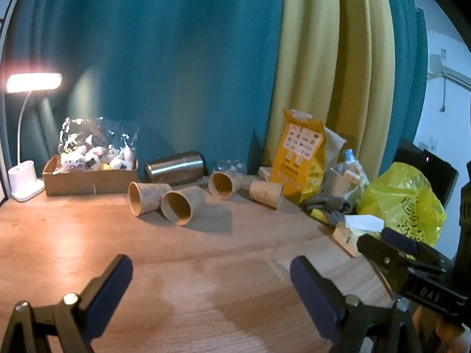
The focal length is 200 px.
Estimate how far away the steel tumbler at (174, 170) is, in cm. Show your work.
Physical span ≈ 16.8 cm
Edges: (145, 176), (206, 164)
Apparent span = √((206 − 145)² + (176 − 164)²) = 62 px
Depth = focal length × physical span / apparent span = 200 × 16.8 / 62 = 54.2 cm
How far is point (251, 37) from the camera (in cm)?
44.2
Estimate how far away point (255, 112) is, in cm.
60.3
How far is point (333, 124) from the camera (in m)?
0.666
